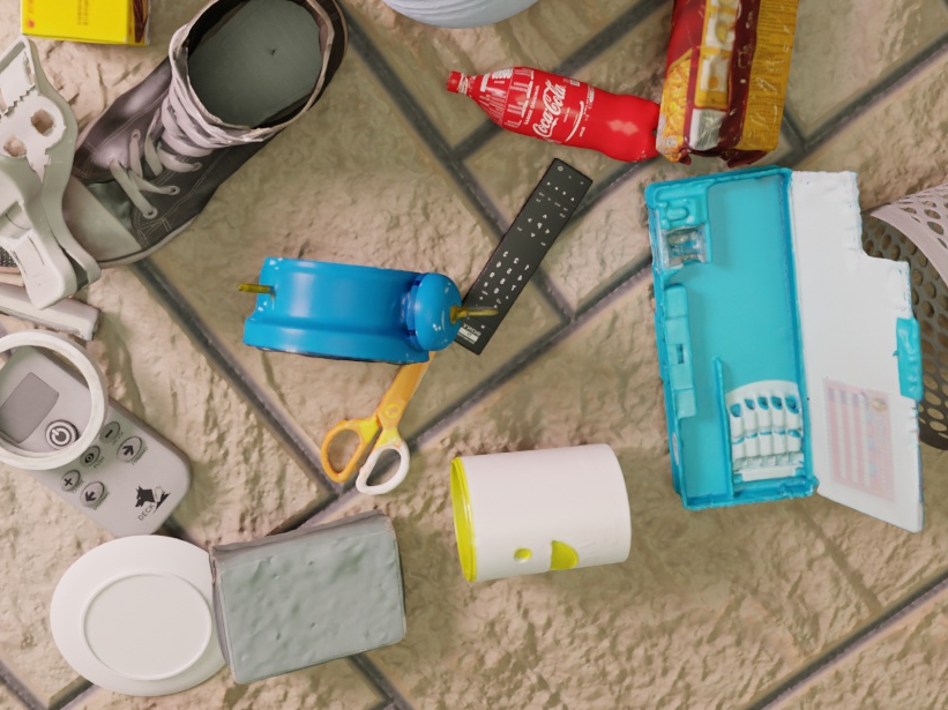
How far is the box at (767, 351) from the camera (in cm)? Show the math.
Edge pixels: (783, 168), (783, 499)
Actual span ≈ 21.6 cm
Span in pixels = 499 - 168 = 331 px
Focal length ≈ 1060 px
Depth = focal length * actual span / span in pixels = 1060 * 21.6 / 331 = 69.2 cm
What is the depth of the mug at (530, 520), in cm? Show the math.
Edge pixels: (453, 518), (629, 499)
Actual span ≈ 11.9 cm
Span in pixels = sqrt((629 - 453)^2 + (518 - 499)^2) = 177 px
Depth = focal length * actual span / span in pixels = 1060 * 11.9 / 177 = 71.3 cm
